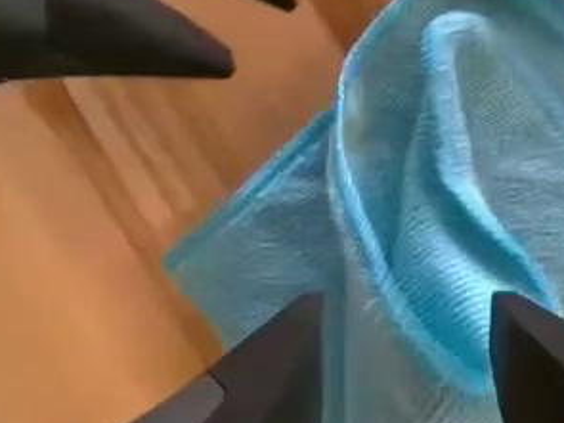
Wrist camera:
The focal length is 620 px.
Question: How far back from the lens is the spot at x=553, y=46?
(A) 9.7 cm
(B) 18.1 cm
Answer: B

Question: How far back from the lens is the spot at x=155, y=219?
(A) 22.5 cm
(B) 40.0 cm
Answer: A

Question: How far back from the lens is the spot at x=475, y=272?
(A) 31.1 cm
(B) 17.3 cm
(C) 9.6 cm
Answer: B

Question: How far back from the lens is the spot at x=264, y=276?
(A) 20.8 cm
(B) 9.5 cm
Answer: A

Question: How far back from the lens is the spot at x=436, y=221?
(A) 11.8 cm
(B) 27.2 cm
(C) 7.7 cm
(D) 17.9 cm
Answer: D

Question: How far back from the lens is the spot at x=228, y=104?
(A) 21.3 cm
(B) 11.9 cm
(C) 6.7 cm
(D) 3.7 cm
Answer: A

